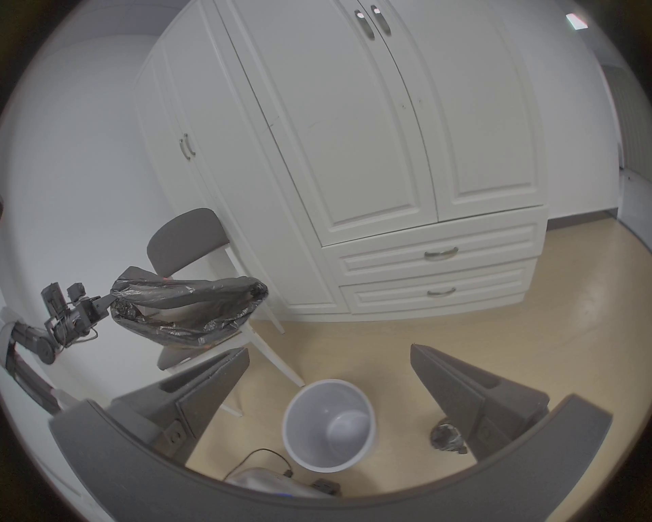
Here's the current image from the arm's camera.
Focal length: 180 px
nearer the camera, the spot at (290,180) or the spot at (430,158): The spot at (430,158)
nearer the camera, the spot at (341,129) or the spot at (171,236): The spot at (341,129)
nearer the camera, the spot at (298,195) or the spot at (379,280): The spot at (298,195)
